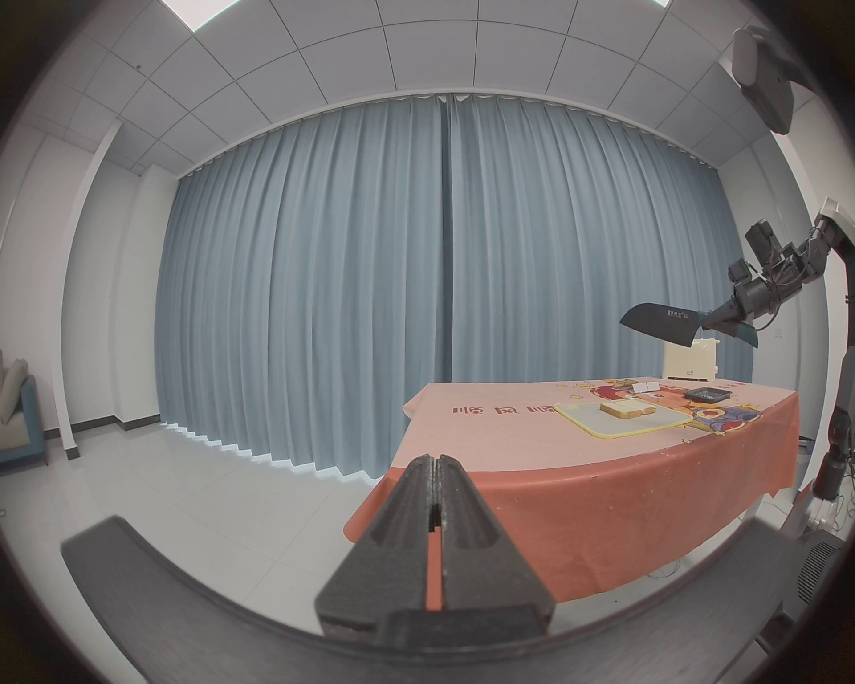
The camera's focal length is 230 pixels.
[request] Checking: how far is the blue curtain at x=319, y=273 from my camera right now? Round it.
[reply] 137cm.
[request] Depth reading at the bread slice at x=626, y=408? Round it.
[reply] 37cm.
